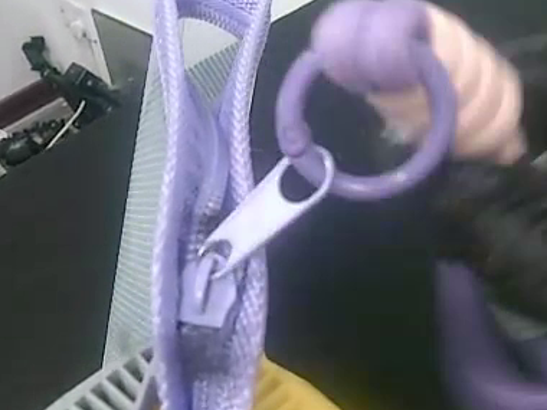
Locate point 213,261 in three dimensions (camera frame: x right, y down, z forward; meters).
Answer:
(-0.010, 0.009, 0.108)

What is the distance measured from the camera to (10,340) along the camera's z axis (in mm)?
315

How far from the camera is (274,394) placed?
11.1 cm

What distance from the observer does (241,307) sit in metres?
0.11

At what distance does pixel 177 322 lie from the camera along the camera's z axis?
0.347 feet

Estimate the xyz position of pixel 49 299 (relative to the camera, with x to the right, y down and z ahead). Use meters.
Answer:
(-0.115, 0.049, 0.331)

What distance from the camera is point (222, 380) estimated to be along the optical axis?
0.349ft

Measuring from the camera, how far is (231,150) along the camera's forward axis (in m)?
0.12

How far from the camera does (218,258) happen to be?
109 millimetres

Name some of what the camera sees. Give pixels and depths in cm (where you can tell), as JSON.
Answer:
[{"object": "pink ribbed charm", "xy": [475, 65]}, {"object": "purple ring", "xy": [367, 114]}, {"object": "slider", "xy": [205, 298], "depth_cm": 10.6}, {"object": "purple pouch", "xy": [213, 144], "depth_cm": 12.4}]

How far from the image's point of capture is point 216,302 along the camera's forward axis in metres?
0.11
